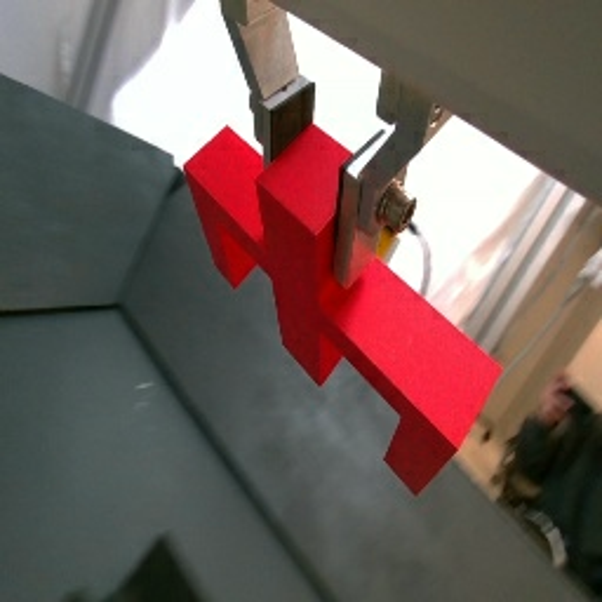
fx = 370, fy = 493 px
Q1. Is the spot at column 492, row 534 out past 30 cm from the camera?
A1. yes

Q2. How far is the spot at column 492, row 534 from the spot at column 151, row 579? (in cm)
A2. I get 37.8 cm.

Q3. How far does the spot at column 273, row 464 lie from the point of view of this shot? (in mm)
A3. Depth: 455 mm.

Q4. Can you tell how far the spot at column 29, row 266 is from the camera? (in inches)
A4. About 16.9 in.

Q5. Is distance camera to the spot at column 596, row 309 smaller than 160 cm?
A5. no

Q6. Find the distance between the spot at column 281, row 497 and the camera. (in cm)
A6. 44.0 cm or so.

